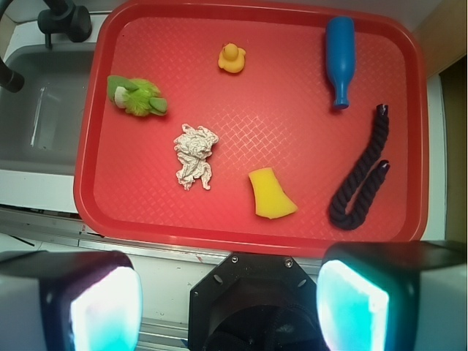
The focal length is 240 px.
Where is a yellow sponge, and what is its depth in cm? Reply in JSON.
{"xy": [270, 194], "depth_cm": 25.4}
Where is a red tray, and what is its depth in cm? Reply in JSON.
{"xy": [240, 219], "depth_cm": 28.2}
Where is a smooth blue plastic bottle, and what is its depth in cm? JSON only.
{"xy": [340, 58], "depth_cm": 26.6}
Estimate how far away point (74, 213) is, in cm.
29.1
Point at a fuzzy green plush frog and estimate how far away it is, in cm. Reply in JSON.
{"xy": [137, 96], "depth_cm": 26.1}
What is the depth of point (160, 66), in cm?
29.9
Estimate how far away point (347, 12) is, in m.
0.285
